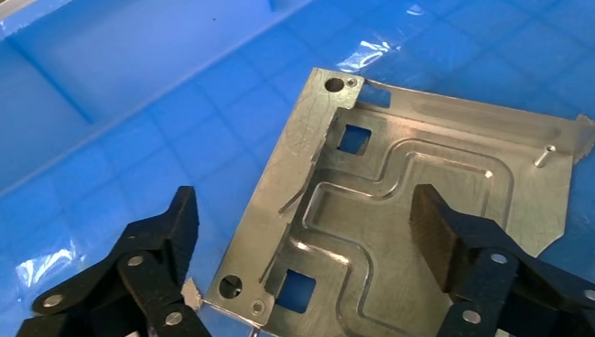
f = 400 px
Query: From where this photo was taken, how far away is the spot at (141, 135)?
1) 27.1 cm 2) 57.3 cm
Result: 1) 27.1 cm
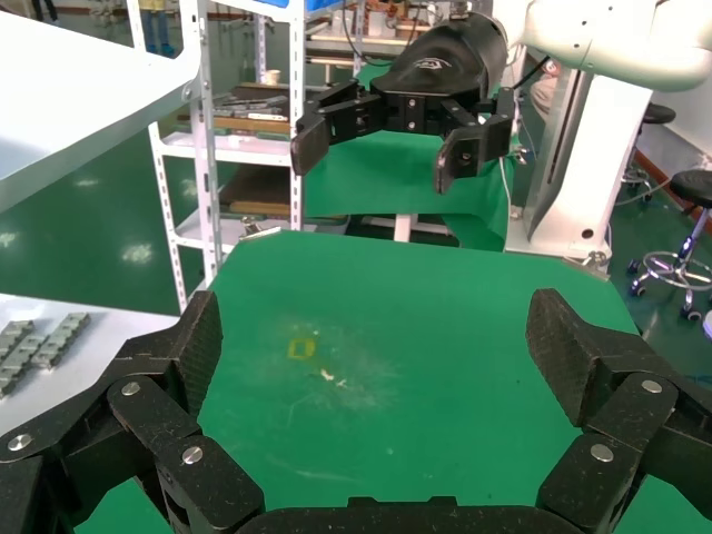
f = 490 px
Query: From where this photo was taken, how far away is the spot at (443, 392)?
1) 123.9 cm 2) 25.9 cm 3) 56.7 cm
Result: 3) 56.7 cm
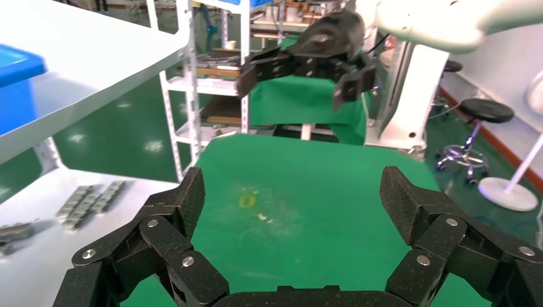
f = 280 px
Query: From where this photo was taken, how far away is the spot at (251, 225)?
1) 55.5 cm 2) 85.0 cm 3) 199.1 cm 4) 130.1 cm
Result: 1) 55.5 cm
